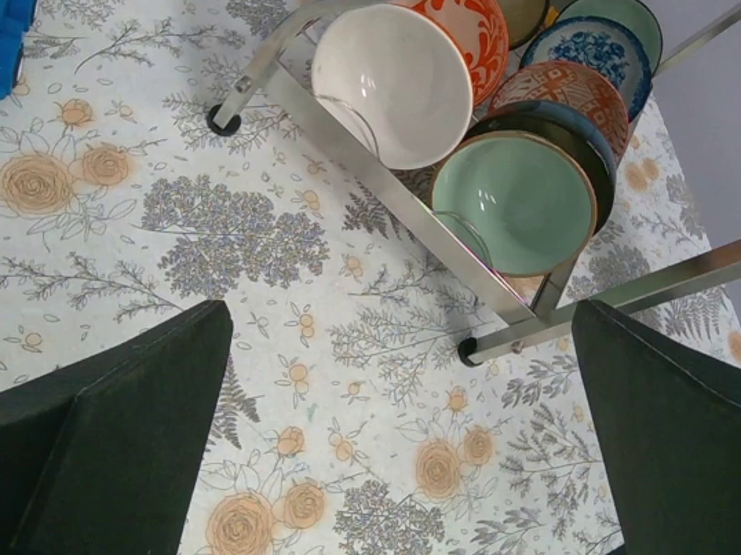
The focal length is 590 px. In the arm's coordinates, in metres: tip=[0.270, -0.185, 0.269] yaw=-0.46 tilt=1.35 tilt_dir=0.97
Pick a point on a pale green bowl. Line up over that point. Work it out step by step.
Pale green bowl: pixel (515, 200)
Where the gripper would land: (167, 418)
Offset right in the picture ≈ 0.202 m
Offset up in the picture ≈ 0.164 m
Picture right, in the arm's axes = (cos(yaw), sin(yaw)) = (cos(-0.46), sin(-0.46)) = (0.896, -0.444)
Picture up, in the arm's axes = (-sin(yaw), cos(yaw)) = (0.444, 0.896)
Move = offset right · picture right + offset up · picture up = 0.202 · (0.896, -0.444) + 0.164 · (0.444, 0.896) = (0.254, 0.057) m
Goal = tip + move = (0.270, -0.185) + (0.254, 0.057) = (0.524, -0.128) m
Distance to move = √(0.254² + 0.057²) = 0.260 m
Lined up before moving (within 0.02 m)? 0.260 ≥ 0.02, so no
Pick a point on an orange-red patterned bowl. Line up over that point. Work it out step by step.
Orange-red patterned bowl: pixel (479, 29)
Where the gripper would land: (167, 418)
Offset right in the picture ≈ 0.137 m
Offset up in the picture ≈ 0.262 m
Picture right, in the arm's axes = (cos(yaw), sin(yaw)) = (cos(-0.46), sin(-0.46)) = (0.896, -0.444)
Picture up, in the arm's axes = (-sin(yaw), cos(yaw)) = (0.444, 0.896)
Move = offset right · picture right + offset up · picture up = 0.137 · (0.896, -0.444) + 0.262 · (0.444, 0.896) = (0.239, 0.174) m
Goal = tip + move = (0.270, -0.185) + (0.239, 0.174) = (0.509, -0.011) m
Distance to move = √(0.239² + 0.174²) = 0.296 m
Lined up before moving (within 0.02 m)? 0.296 ≥ 0.02, so no
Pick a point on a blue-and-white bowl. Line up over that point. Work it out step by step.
Blue-and-white bowl: pixel (598, 46)
Where the gripper would land: (167, 418)
Offset right in the picture ≈ 0.279 m
Offset up in the picture ≈ 0.324 m
Picture right, in the arm's axes = (cos(yaw), sin(yaw)) = (cos(-0.46), sin(-0.46)) = (0.896, -0.444)
Picture up, in the arm's axes = (-sin(yaw), cos(yaw)) = (0.444, 0.896)
Move = offset right · picture right + offset up · picture up = 0.279 · (0.896, -0.444) + 0.324 · (0.444, 0.896) = (0.394, 0.166) m
Goal = tip + move = (0.270, -0.185) + (0.394, 0.166) = (0.664, -0.019) m
Distance to move = √(0.394² + 0.166²) = 0.428 m
Lined up before moving (within 0.02 m)? 0.428 ≥ 0.02, so no
